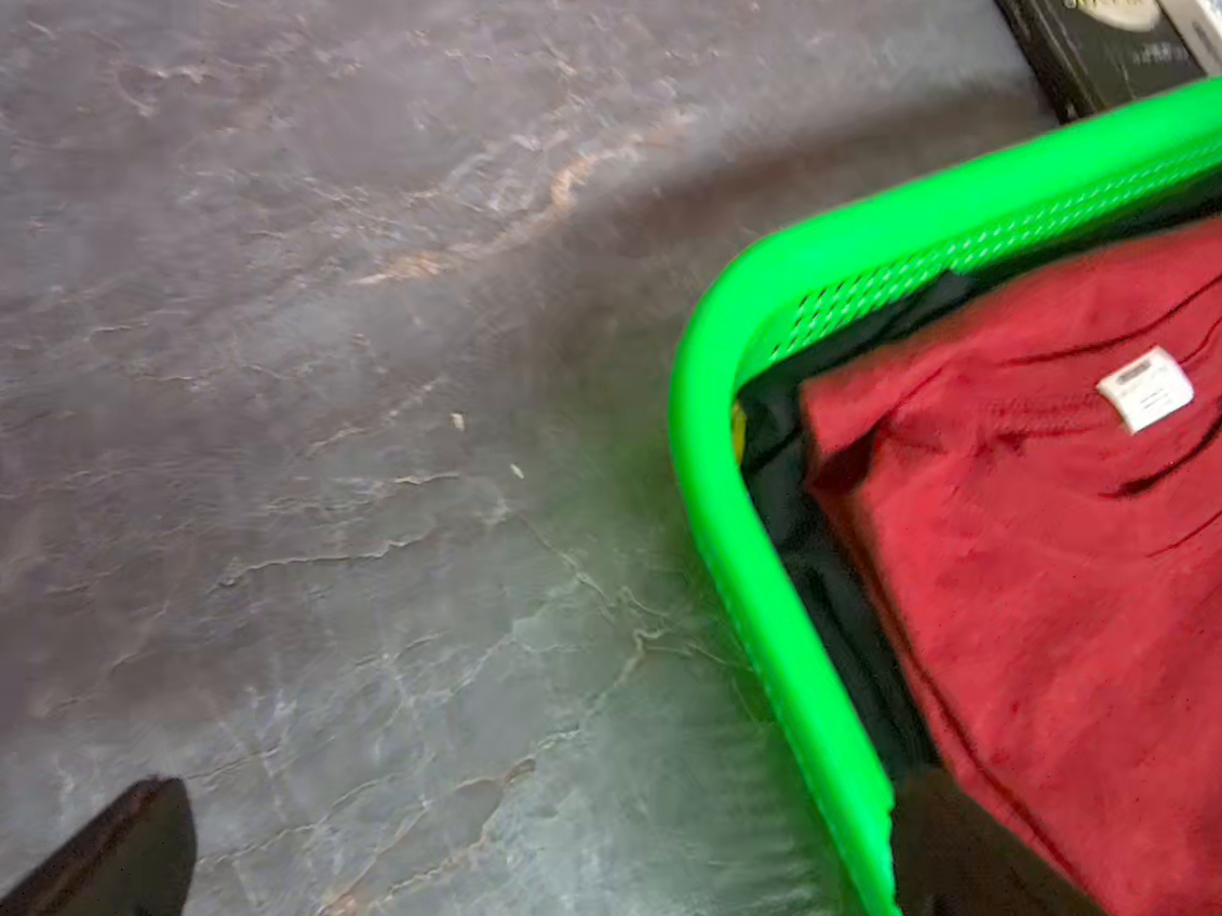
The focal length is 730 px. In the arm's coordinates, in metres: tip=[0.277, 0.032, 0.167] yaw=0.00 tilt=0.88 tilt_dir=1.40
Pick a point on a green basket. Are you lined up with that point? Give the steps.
Green basket: at (915, 232)
Going straight down, the gripper lands at: (445, 756)
Gap right in the image ~ 0.141 m
Gap up in the image ~ 0.148 m
Image right, in the arm's axes = (cos(yaw), sin(yaw)) = (cos(0.00), sin(0.00)) = (1.000, 0.000)
Image up, in the arm's axes = (-sin(yaw), cos(yaw)) = (0.000, 1.000)
Move = gap right * image right + gap up * image up = 0.141 * (1.000, 0.000) + 0.148 * (0.000, 1.000) = (0.141, 0.148) m
Goal = tip + move = (0.277, 0.032) + (0.141, 0.148) = (0.418, 0.180) m
Distance to move = sqrt(0.141**2 + 0.148**2) = 0.204 m
Lined up (within 0.02 m)? 0.204 >= 0.02, so no
